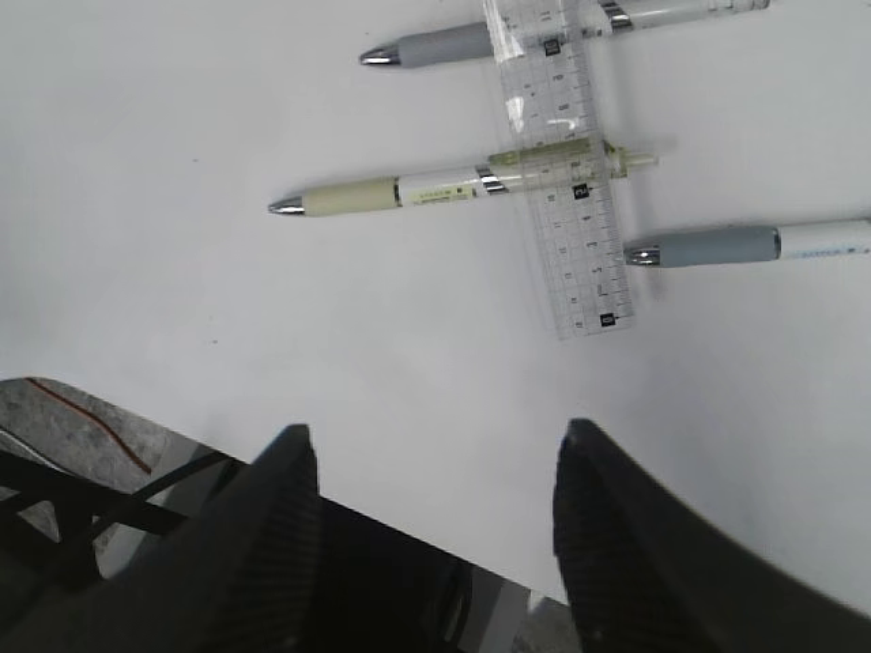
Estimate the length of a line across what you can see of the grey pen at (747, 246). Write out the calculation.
Real size ~ 1.3 cm
Opposite edges: (746, 226), (749, 261)
Size in the image = sqrt((749 - 746)**2 + (261 - 226)**2) = 35 px
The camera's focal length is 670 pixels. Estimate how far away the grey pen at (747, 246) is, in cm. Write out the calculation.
Distance = focal length * real size / size in the image = 670 * 1.3 / 35 = 24.9 cm
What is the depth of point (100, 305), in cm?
30.9
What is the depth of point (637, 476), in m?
0.096
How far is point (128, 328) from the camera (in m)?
0.310
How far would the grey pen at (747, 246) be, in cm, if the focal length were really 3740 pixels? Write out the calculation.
Distance = focal length * real size / size in the image = 3740 * 1.3 / 35 = 138.9 cm
